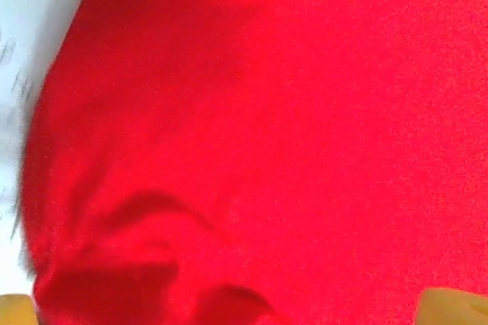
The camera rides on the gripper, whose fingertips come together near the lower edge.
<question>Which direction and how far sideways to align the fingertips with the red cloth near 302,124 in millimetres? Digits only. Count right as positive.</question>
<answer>+39</answer>
